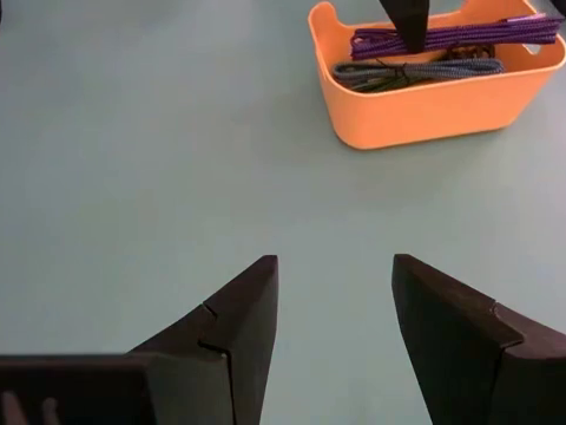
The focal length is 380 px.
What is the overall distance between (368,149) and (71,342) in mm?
285

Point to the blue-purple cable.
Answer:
[451, 33]

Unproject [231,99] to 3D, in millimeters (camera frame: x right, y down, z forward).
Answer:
(-53, -119, 408)

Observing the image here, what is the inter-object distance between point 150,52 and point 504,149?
0.406m

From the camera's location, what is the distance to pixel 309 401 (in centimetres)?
24.6

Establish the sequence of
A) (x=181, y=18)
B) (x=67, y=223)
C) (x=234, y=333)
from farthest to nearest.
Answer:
(x=181, y=18), (x=67, y=223), (x=234, y=333)

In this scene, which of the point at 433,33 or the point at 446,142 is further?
the point at 446,142

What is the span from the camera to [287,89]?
1.342 feet

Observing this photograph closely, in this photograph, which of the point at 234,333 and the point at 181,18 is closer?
the point at 234,333

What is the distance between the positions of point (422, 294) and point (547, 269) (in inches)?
10.03

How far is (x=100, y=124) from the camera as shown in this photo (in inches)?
15.93

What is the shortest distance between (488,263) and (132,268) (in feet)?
0.906

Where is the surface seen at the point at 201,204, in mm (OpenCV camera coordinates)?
(-70, -7, 338)

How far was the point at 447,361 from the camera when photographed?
75 millimetres

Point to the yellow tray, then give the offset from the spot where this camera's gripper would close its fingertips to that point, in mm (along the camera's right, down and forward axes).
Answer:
(440, 100), offset (108, -106, 188)

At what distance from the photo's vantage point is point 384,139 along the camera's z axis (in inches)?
13.23

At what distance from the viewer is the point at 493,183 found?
32.1 cm

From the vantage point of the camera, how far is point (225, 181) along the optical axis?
0.349m

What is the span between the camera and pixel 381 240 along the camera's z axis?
30.3 centimetres
